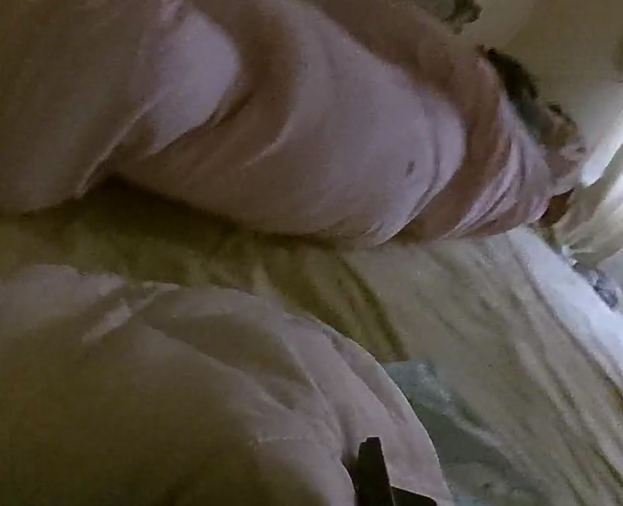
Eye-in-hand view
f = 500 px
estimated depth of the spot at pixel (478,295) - 707 millimeters.
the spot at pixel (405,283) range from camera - 588 millimeters.
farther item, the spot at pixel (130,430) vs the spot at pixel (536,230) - The spot at pixel (536,230).
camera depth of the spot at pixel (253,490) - 82 millimeters.
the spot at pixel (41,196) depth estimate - 308 millimeters.
